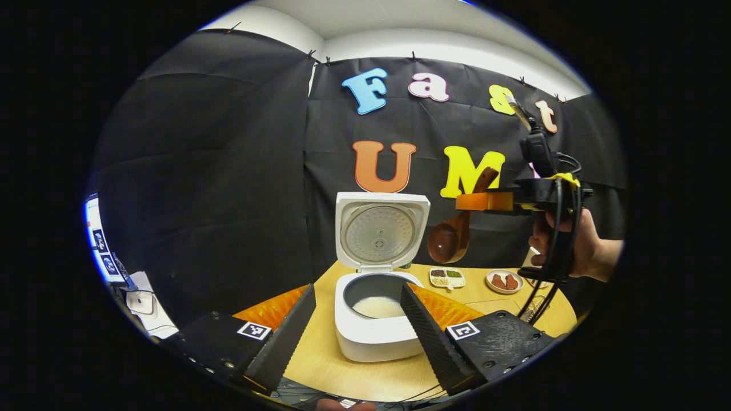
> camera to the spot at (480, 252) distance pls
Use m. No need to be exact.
0.80 m
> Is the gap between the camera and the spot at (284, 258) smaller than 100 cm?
yes
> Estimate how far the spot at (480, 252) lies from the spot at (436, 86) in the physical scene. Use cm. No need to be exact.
103 cm
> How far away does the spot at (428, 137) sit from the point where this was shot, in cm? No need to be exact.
80 cm
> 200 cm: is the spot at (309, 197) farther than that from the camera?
no
